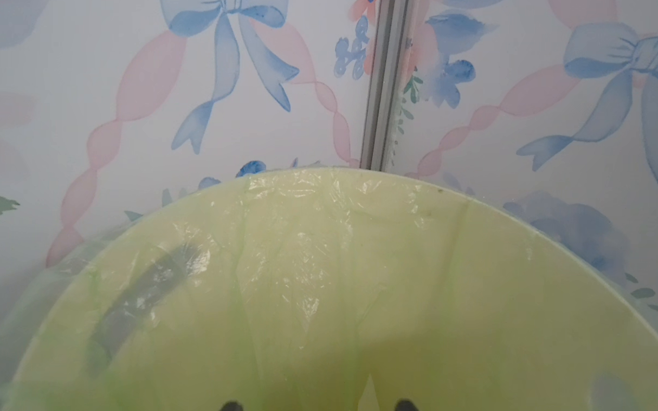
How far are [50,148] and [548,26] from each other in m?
0.499

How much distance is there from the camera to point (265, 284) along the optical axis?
261mm

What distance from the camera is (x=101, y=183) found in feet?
1.078

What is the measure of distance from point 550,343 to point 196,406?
0.210 meters

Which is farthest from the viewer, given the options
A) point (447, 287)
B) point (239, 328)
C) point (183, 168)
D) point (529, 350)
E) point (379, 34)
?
point (379, 34)

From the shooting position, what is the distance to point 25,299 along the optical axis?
0.480 feet

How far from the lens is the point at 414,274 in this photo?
0.284 m

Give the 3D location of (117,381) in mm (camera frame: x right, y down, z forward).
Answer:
(-99, 77, 167)

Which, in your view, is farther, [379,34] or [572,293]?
[379,34]

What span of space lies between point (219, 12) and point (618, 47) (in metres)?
0.395

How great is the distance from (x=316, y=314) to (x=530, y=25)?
381 mm

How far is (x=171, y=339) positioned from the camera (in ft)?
0.675

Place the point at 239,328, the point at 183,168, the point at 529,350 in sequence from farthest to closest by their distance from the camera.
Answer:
the point at 183,168
the point at 239,328
the point at 529,350

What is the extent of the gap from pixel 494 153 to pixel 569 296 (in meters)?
0.330

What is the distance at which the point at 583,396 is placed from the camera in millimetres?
189

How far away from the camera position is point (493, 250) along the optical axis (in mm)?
239

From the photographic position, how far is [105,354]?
0.163 metres

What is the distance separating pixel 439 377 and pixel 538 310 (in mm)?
114

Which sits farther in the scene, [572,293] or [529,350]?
[529,350]

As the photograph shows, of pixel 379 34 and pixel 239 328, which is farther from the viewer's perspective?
pixel 379 34

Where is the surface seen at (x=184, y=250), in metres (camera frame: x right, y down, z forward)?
(-0.086, 0.025, 0.213)

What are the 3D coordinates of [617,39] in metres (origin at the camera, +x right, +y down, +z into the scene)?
(0.284, -0.153, 0.369)

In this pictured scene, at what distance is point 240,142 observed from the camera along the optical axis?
0.428 meters
